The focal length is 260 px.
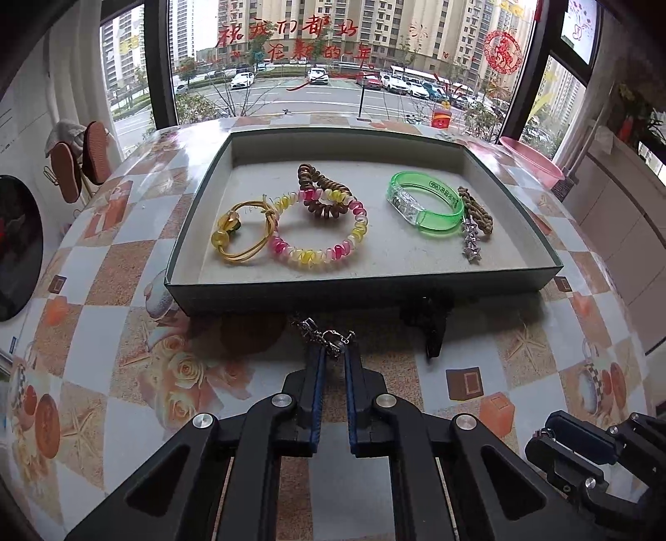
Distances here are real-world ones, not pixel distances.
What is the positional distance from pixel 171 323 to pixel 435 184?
261 millimetres

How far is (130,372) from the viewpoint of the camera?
11.4 cm

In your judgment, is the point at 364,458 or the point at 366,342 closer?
the point at 364,458

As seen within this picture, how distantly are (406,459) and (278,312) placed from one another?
0.360ft

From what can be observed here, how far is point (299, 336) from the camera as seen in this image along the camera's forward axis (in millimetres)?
143

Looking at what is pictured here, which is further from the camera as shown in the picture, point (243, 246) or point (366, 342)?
point (243, 246)

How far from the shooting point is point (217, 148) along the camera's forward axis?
0.921 ft

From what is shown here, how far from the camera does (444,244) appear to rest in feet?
0.641

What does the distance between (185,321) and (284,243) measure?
83 mm

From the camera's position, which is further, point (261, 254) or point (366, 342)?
point (261, 254)

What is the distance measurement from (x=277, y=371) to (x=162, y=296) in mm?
97

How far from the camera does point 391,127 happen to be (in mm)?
370

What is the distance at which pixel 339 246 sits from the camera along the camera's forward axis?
0.550 feet

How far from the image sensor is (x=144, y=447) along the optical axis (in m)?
0.090

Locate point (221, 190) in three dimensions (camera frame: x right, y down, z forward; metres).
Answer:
(-0.106, -0.087, 0.209)

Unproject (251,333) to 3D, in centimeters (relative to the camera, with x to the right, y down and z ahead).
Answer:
(-4.9, 2.8, 14.1)

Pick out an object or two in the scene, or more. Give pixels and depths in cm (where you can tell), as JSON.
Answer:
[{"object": "brown coil bracelet", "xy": [320, 199]}, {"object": "pink-and-yellow bead bracelet", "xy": [320, 246]}, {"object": "silver star chain", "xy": [470, 241]}, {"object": "black clip", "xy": [431, 325], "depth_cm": 13.9}, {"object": "yellow cord bracelet", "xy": [241, 232]}, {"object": "green bangle", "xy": [424, 204]}]

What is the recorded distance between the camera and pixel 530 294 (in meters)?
0.179
